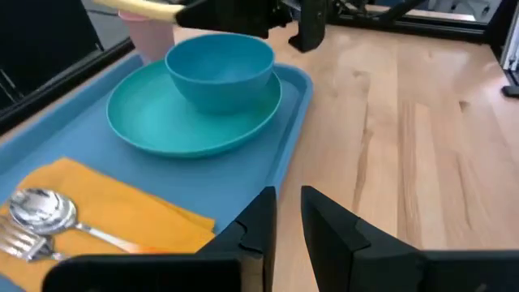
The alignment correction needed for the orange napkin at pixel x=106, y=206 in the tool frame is 0.173 meters left and 0.094 meters down.
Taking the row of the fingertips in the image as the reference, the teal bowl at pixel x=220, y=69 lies above it.
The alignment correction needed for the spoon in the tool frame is 0.232 meters left and 0.091 meters down.
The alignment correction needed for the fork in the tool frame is 0.233 meters left and 0.107 meters down.
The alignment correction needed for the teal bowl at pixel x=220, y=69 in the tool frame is 0.076 meters left and 0.031 meters up.
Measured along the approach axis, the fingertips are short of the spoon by 0.127 meters.
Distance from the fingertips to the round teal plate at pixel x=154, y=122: 0.319 meters.
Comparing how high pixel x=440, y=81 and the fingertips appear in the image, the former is higher.
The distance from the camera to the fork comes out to 0.239 meters.
